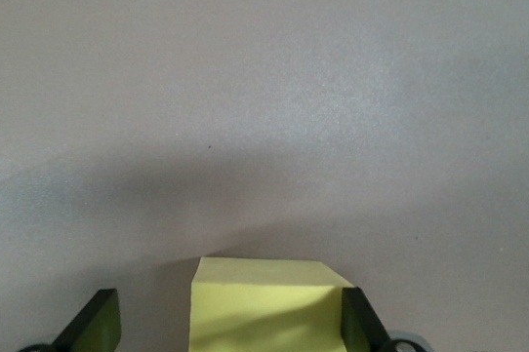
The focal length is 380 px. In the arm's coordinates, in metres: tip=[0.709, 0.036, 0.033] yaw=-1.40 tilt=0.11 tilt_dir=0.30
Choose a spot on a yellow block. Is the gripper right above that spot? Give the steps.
Yellow block: pixel (268, 325)
Going straight down, the gripper lands at: (231, 292)
Error right in the image ~ 0.016 m
Error up in the image ~ -0.007 m
Image right, in the arm's axes = (cos(yaw), sin(yaw)) = (cos(-1.40), sin(-1.40)) = (0.170, -0.985)
Image up, in the arm's axes = (-sin(yaw), cos(yaw)) = (0.985, 0.170)
Move = error right * image right + error up * image up = 0.016 * (0.170, -0.985) + (-0.007) * (0.985, 0.170) = (-0.004, -0.017) m
New position = tip + move = (0.709, 0.036) + (-0.004, -0.017) = (0.705, 0.019) m
Length of the move = sqrt((-0.004)**2 + (-0.017)**2) = 0.017 m
Lined up (within 0.02 m)? 0.017 < 0.02, so yes
